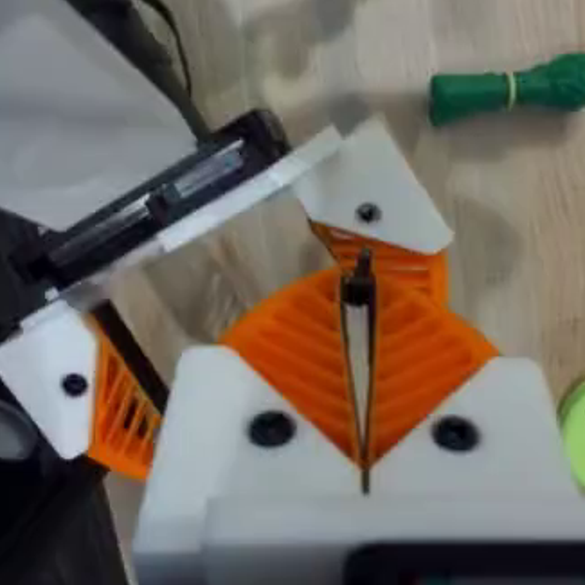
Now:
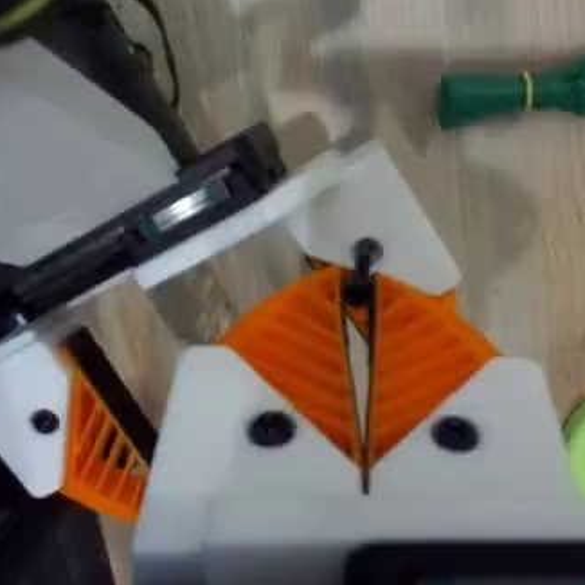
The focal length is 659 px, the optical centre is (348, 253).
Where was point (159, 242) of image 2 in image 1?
[181, 206]
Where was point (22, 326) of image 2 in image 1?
[52, 298]
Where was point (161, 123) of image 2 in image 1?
[180, 102]
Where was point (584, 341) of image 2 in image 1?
[574, 325]
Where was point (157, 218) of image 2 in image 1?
[179, 185]
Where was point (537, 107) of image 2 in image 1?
[520, 101]
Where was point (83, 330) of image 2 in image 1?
[108, 303]
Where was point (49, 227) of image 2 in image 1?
[84, 193]
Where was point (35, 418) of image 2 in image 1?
[65, 382]
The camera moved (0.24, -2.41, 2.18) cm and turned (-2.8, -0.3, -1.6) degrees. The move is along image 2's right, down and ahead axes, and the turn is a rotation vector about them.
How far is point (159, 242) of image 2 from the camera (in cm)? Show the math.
In image 1: (181, 206)
Lens distortion: small
With the camera's turn undone = (181, 206) rotated by (2.8, 0.3, 1.6) degrees = (186, 169)
Shift in y = 169 - 242 = -73 px
Pixels from centre = 169 - 253 = -84 px
Depth = (focal length · move down - pixels from centre · move ahead) / shift = (659 · (-2.41) - (-84) · 2.18) / (-73) = (-1588.19 - (-183.12)) / (-73) = -1405.07 / (-73) = 19.2 cm
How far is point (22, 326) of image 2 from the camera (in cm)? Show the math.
In image 1: (52, 298)
Lens distortion: small
With the camera's turn undone = (52, 298) rotated by (2.8, 0.3, 1.6) degrees = (56, 257)
Shift in y = 257 - 326 = -69 px
Pixels from centre = 257 - 253 = 4 px
Depth = (focal length · move down - pixels from centre · move ahead) / shift = (659 · (-2.41) - 4 · 2.18) / (-69) = (-1588.19 - 8.72) / (-69) = -1596.91 / (-69) = 23.1 cm
